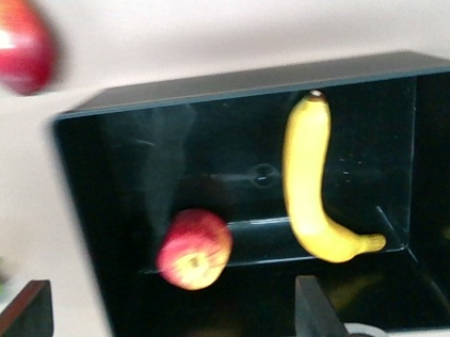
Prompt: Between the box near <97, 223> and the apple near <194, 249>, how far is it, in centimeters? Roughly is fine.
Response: roughly 9 centimeters

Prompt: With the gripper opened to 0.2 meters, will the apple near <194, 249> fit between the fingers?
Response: yes

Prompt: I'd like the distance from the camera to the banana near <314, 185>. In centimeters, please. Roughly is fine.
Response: roughly 39 centimeters

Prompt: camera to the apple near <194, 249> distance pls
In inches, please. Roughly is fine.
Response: roughly 16 inches

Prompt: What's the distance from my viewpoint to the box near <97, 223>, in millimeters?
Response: roughly 381 millimeters

